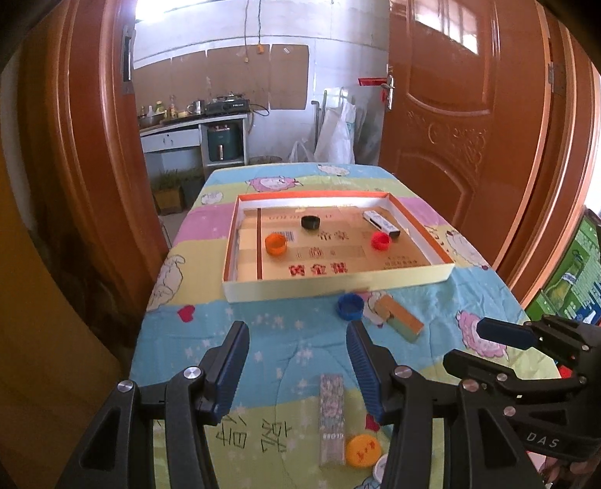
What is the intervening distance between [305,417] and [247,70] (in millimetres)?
2308

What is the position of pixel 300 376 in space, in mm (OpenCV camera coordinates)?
(0, 118, 191)

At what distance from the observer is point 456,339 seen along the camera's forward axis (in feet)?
0.706

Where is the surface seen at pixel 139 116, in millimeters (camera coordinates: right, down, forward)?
(-1490, -1247, 1617)

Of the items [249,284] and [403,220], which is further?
[403,220]

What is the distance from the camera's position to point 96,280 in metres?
0.176

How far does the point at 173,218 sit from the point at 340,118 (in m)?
1.460

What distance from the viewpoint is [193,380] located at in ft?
0.217

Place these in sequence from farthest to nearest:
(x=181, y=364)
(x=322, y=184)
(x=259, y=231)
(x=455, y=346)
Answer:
(x=322, y=184), (x=259, y=231), (x=455, y=346), (x=181, y=364)

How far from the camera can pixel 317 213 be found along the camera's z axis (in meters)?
0.427

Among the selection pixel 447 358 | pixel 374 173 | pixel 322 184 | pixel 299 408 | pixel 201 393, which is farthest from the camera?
pixel 374 173

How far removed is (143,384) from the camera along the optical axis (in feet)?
0.526

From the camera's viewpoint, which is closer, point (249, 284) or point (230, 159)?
point (249, 284)

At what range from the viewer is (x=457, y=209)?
0.684 metres

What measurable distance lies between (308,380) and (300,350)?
32mm

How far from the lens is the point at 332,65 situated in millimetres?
1734

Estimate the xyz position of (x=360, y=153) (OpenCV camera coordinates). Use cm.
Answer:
(46.4, -71.4, 172.8)

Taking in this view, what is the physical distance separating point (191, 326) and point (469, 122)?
2.876ft

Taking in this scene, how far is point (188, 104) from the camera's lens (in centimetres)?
171.3

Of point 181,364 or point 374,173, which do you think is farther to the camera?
point 374,173

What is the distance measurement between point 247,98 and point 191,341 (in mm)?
2162

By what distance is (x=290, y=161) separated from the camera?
139.4cm

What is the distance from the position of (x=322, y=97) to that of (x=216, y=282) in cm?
218.7
